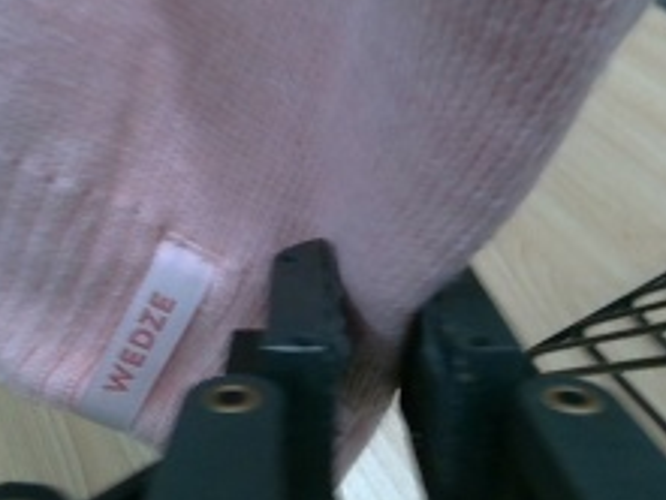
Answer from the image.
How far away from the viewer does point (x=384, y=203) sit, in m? The camera sees point (x=384, y=203) at a depth of 0.090 meters.
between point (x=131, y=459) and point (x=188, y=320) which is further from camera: Ranking point (x=131, y=459) and point (x=188, y=320) by depth, the farther comes out as point (x=131, y=459).
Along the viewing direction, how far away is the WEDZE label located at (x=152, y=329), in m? The distance from the camera to the WEDZE label located at (x=152, y=329) comes out to 0.136 meters.
